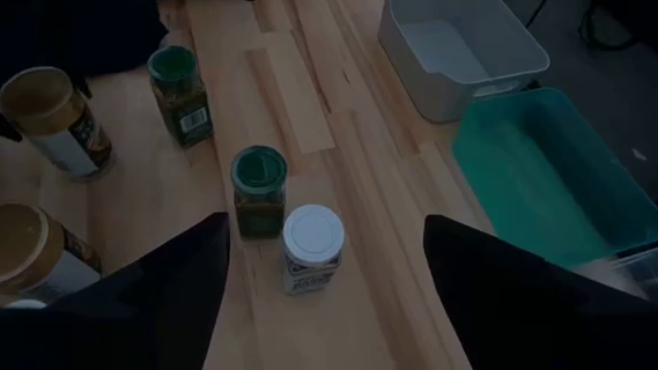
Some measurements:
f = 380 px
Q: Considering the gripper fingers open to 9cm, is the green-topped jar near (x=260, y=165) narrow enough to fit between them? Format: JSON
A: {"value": true}
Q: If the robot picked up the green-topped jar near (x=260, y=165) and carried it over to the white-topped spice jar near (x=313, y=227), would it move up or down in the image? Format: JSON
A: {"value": "down"}
